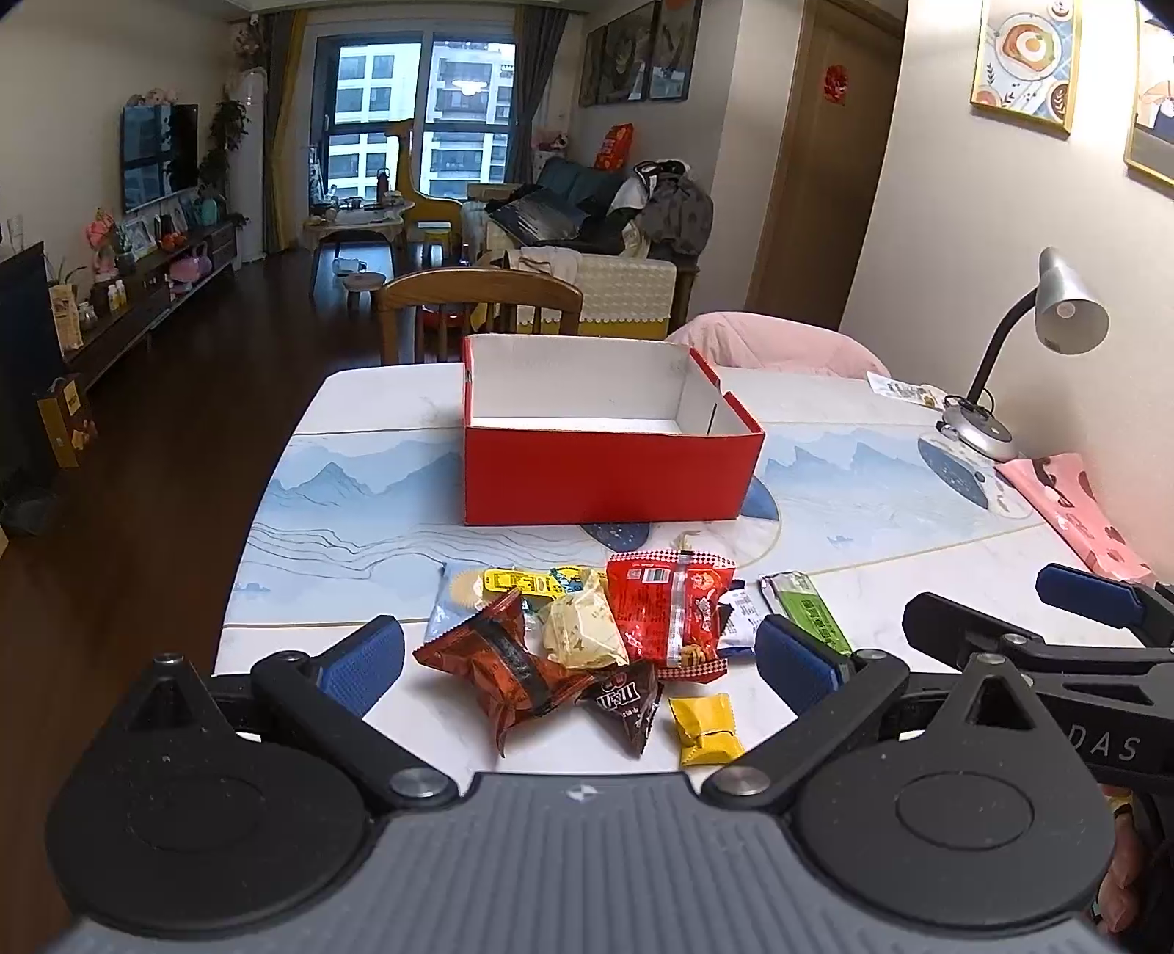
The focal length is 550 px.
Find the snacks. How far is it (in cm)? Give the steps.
Position in the image: (588, 639)
Endpoints: (566, 595), (591, 669)
Size in the image = sqrt((591 - 566)**2 + (669 - 595)**2) = 78 px
Physical size ~ 5.6 cm
Distance = focal length * physical size / size in the image = 550 * 5.6 / 78 = 39.5 cm
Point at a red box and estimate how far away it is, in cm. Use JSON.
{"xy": [610, 470], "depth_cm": 49.3}
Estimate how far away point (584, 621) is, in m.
0.374
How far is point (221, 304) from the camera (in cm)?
300.4
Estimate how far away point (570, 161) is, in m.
3.708
